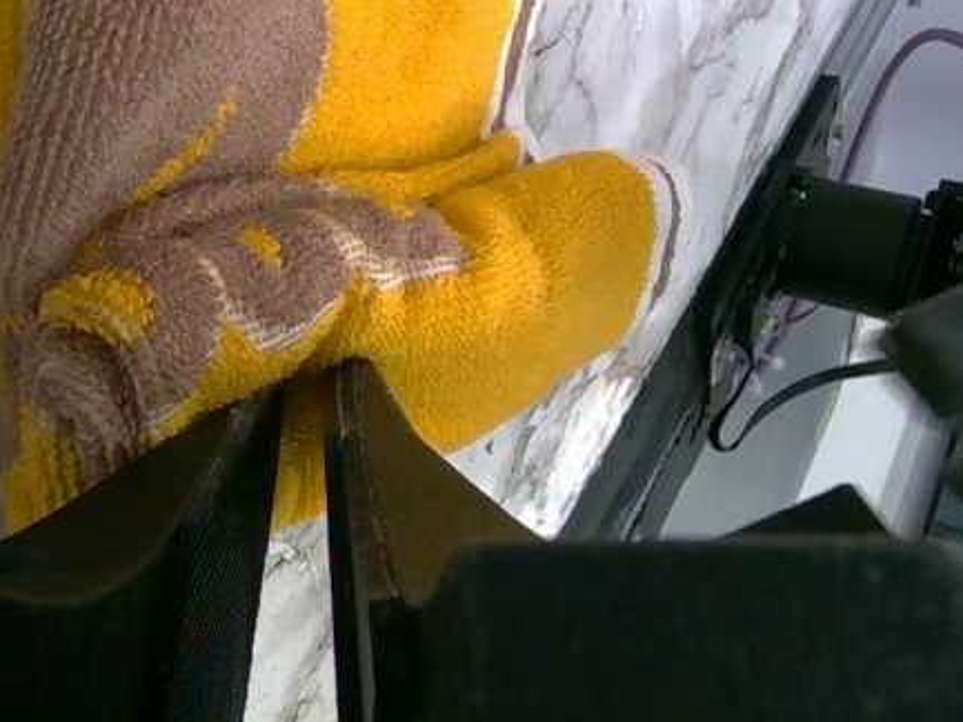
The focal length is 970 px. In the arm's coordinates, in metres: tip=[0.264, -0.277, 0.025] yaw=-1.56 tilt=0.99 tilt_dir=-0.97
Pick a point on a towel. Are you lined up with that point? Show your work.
Towel: pixel (272, 209)
Going straight down, the gripper lands at: (207, 341)
Error right in the image: about -0.006 m (measured parallel to the ground, though from here the point appears right of the landing spot)
Error up in the image: about 0.029 m
Image right, in the arm's axes = (cos(yaw), sin(yaw)) = (cos(-1.56), sin(-1.56)) = (0.011, -1.000)
Image up, in the arm's axes = (-sin(yaw), cos(yaw)) = (1.000, 0.011)
Move = error right * image right + error up * image up = -0.006 * (0.011, -1.000) + 0.029 * (1.000, 0.011) = (0.029, 0.006) m
Target = tip + move = (0.264, -0.277) + (0.029, 0.006) = (0.293, -0.271) m
Length of the move = sqrt(0.029^2 + 0.006^2) = 0.030 m
Lined up (within 0.02 m)? 0.030 >= 0.02, so no
